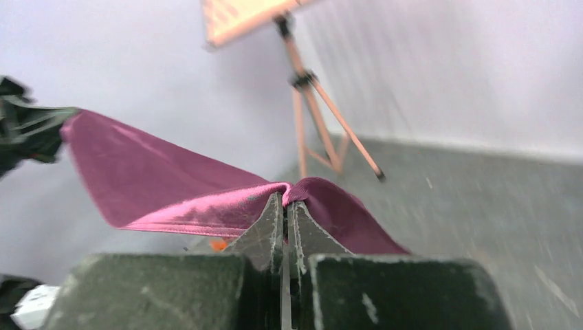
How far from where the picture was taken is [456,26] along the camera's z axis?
629 mm

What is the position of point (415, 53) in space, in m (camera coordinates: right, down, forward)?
(0.309, -0.278, 0.727)

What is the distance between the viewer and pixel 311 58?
1009mm

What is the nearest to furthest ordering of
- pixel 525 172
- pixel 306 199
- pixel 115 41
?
pixel 306 199, pixel 525 172, pixel 115 41

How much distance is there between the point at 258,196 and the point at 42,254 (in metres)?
0.825

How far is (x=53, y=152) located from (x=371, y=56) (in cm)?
75.5

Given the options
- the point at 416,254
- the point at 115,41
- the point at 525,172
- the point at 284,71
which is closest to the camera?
the point at 416,254

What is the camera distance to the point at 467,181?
642 millimetres

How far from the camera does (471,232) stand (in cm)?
53.6

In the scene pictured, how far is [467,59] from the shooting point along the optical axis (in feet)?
2.128

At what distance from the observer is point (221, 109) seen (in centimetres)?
91.7

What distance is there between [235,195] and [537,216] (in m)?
0.582

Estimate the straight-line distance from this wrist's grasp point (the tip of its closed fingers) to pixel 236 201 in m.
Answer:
0.031

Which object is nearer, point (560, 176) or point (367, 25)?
point (560, 176)

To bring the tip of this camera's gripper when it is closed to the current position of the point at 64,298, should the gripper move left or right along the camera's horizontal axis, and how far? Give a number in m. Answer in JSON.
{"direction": "left", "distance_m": 0.022}

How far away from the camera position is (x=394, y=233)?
602mm

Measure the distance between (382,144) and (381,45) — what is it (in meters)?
0.284

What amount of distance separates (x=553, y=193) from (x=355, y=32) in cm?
59.0

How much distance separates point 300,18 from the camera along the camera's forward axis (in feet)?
3.098

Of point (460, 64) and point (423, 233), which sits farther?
point (460, 64)

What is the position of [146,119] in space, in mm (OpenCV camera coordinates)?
(-387, -126, 796)

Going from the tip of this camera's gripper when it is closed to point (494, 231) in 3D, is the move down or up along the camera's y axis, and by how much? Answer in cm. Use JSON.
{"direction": "down", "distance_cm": 9.8}

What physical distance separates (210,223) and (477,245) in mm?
512

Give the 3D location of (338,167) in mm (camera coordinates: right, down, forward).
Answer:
(142, 4, 872)

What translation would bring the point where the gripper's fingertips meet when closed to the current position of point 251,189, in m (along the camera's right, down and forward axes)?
(-0.019, -0.004, 0.012)

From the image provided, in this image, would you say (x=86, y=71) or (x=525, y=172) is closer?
(x=525, y=172)

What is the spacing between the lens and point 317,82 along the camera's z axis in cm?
71.2
